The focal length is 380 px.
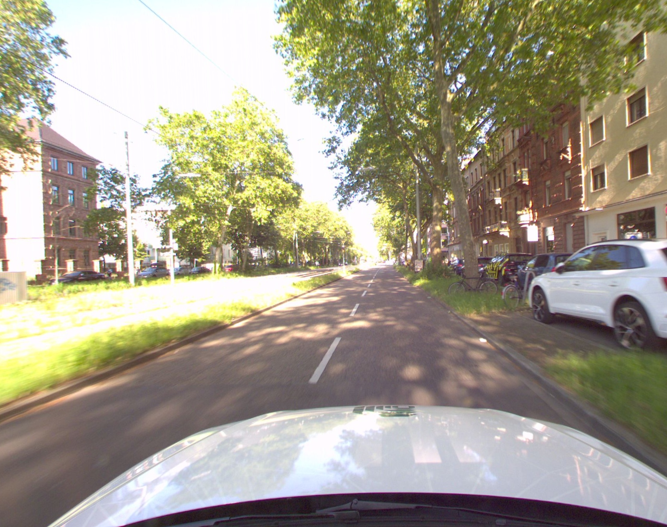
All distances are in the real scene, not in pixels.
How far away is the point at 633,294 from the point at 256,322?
8.29 meters

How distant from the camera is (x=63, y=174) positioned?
5187cm

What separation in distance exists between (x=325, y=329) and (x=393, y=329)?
5.06 ft

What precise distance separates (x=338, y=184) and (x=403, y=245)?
1336 inches

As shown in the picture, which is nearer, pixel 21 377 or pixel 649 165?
pixel 21 377

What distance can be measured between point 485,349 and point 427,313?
438cm

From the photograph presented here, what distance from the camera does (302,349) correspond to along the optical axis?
22.3ft

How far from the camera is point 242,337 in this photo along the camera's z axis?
26.6 ft

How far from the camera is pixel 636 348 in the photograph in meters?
4.68

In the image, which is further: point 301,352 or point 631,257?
point 301,352

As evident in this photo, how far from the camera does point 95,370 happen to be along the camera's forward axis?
5581 mm

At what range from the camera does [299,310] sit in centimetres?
1243

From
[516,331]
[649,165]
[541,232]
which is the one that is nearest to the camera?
[516,331]

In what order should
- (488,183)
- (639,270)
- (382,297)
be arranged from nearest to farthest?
(639,270) < (382,297) < (488,183)

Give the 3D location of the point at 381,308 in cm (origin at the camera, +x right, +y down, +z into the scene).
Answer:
(162, 144, 1223)

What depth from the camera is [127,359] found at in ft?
20.2

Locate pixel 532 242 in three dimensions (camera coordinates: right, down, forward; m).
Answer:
(18.19, -1.87, 32.58)

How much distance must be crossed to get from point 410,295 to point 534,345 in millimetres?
10331

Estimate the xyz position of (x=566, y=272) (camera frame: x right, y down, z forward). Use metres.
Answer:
(4.41, 0.16, 6.67)

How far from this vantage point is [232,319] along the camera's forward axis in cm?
999

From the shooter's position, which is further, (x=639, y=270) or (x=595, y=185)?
(x=595, y=185)

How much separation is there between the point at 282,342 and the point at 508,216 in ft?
121

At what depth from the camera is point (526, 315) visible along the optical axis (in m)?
8.79
